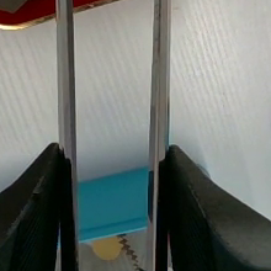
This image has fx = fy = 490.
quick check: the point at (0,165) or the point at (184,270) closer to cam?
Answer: The point at (184,270)
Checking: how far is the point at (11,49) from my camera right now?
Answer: 28 cm
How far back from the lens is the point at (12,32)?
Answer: 28 cm
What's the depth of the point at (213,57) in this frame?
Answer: 28 cm
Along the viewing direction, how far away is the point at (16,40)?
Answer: 28 cm
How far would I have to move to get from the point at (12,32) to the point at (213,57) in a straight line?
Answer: 12 cm
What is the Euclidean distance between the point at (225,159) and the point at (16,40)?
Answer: 15 cm
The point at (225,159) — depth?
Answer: 31 cm
